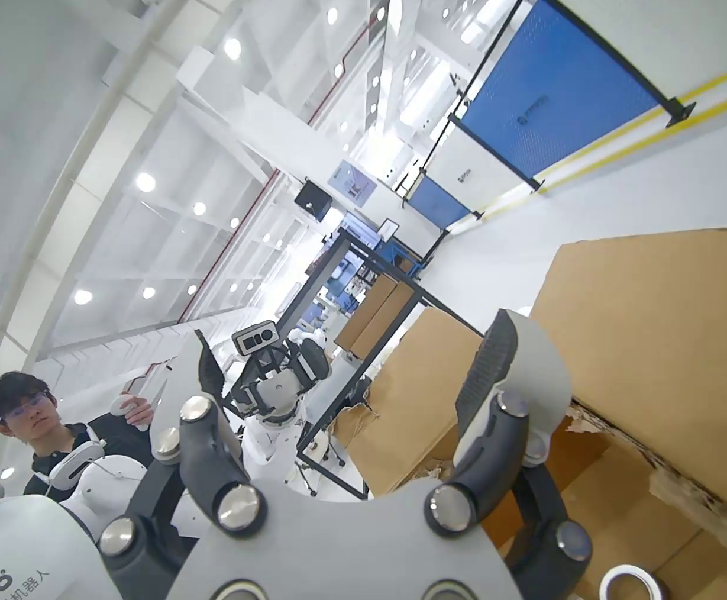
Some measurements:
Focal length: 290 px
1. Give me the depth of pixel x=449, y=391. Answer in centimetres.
That's 32.8 centimetres.
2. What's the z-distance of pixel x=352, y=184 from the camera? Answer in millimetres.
Somewhere near 3294 millimetres.
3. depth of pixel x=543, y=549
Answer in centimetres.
It's about 6.2 centimetres away.
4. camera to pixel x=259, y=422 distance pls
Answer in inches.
It's 18.5 inches away.
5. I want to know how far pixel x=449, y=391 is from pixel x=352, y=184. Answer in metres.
About 3.295 metres.
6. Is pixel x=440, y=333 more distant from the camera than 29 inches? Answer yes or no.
no
